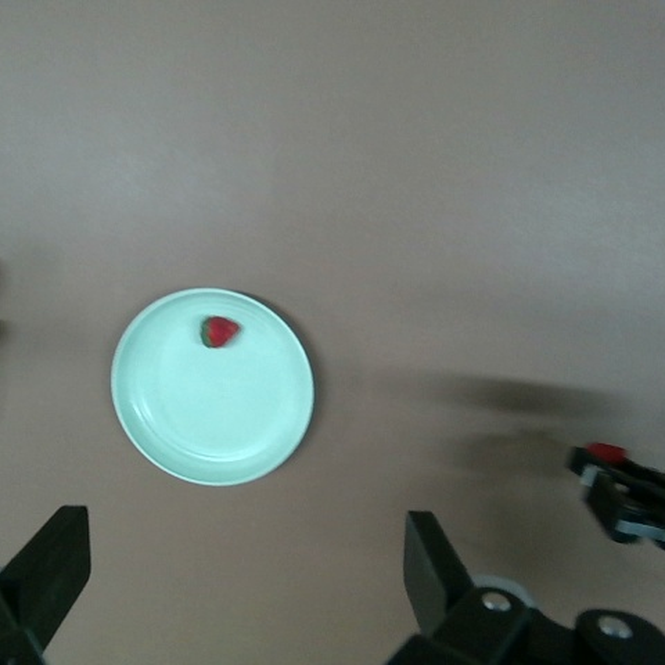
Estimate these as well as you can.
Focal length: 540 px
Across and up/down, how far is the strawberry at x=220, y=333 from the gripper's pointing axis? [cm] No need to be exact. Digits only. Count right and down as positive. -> (-5, -4)
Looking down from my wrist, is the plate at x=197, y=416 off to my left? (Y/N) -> Y
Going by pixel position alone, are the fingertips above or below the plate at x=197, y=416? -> below
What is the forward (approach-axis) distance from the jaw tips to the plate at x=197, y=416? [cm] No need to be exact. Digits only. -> 38
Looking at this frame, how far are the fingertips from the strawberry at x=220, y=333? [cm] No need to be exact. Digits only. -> 35
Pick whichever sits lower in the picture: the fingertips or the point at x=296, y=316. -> the fingertips
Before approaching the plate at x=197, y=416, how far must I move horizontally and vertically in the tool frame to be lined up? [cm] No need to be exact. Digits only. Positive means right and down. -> (-8, 5)
